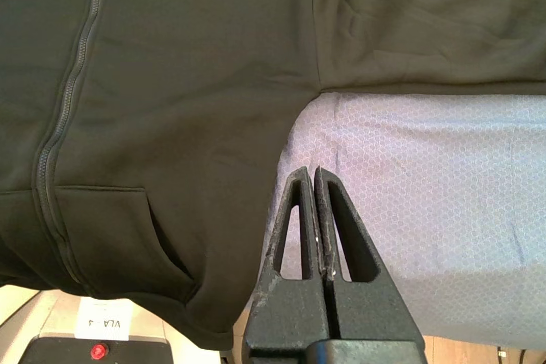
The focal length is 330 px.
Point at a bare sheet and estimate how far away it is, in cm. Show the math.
Pixel: (441, 175)
Opposite edges: (441, 97), (441, 335)
Size in the image = 335 - 97 = 238 px
Actual size ≈ 24.6 cm
Depth = focal length × actual size / size in the image = 330 × 24.6 / 238 = 34.1 cm
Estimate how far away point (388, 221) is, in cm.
31.6
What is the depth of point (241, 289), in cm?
33.4
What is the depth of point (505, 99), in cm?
34.1
